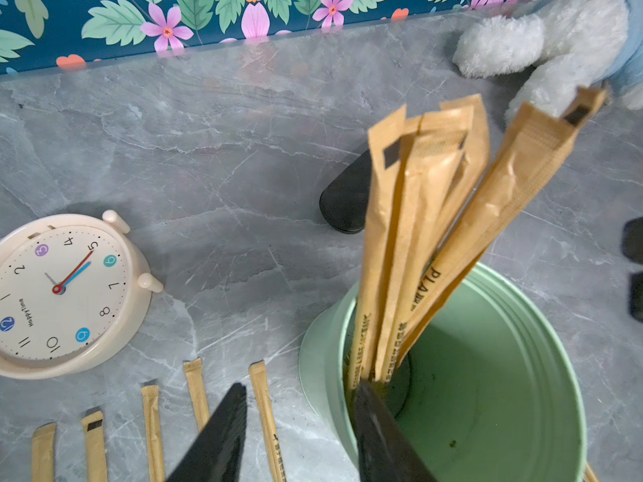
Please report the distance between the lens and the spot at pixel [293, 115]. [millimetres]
348

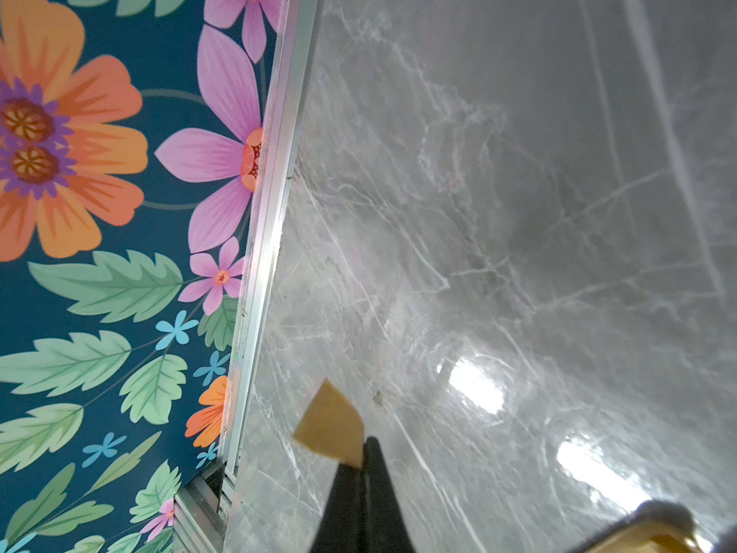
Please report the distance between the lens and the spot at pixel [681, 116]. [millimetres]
75

